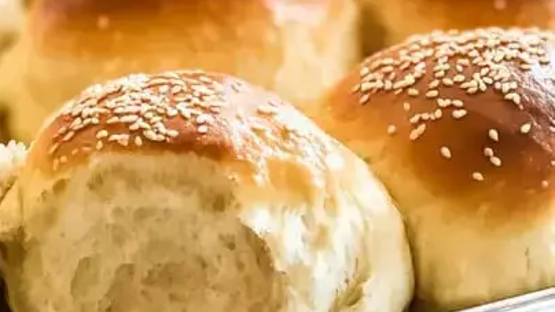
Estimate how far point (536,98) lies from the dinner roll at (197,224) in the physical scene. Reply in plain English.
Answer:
It's about 68 mm.
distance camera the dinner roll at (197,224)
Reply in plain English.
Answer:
It's roughly 383 mm from the lens.
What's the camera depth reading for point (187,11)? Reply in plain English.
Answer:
Approximately 450 mm.
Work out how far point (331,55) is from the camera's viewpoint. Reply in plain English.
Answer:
Somewhere near 461 mm.
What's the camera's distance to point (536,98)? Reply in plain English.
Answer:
Somewhere near 397 mm.
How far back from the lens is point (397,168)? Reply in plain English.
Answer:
Its depth is about 399 mm.
